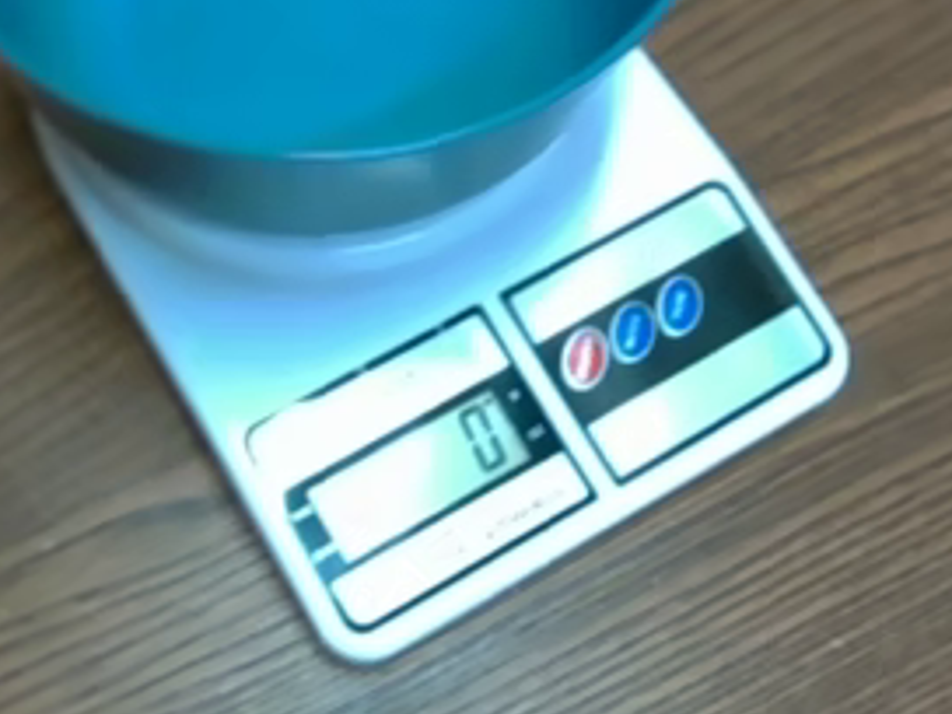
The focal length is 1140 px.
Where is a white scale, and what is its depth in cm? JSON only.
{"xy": [470, 376], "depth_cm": 27.6}
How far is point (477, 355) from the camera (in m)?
0.277
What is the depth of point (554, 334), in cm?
27.9
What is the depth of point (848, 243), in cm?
31.0
